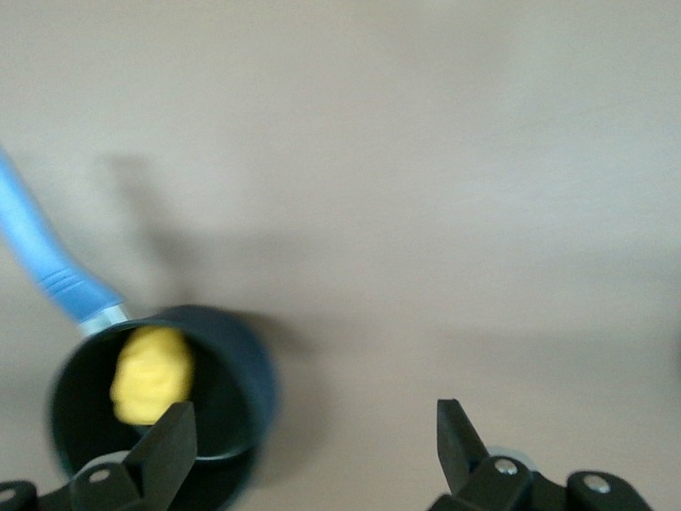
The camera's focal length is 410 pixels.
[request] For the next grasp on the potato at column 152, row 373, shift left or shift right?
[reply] left
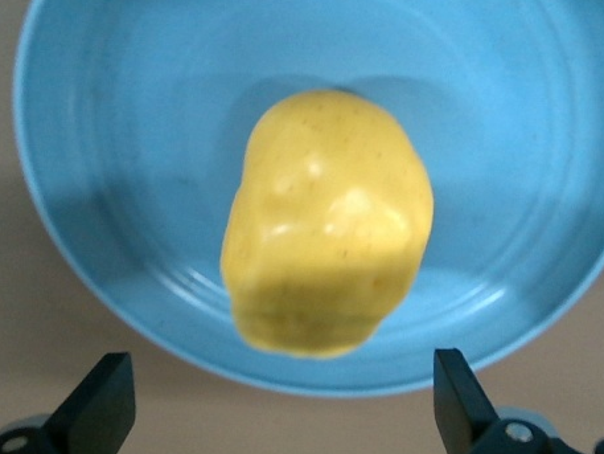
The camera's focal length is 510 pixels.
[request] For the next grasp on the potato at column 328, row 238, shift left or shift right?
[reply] right
